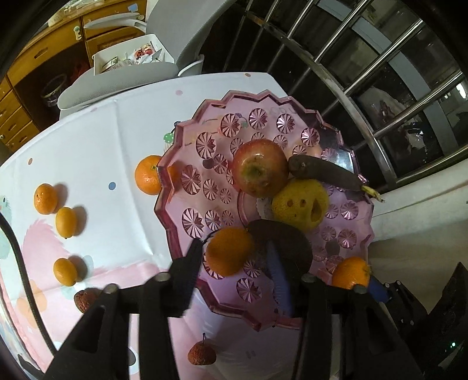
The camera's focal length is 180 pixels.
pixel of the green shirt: not visible
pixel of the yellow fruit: 300,203
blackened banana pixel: 325,172
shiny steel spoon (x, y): not found
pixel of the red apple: 260,168
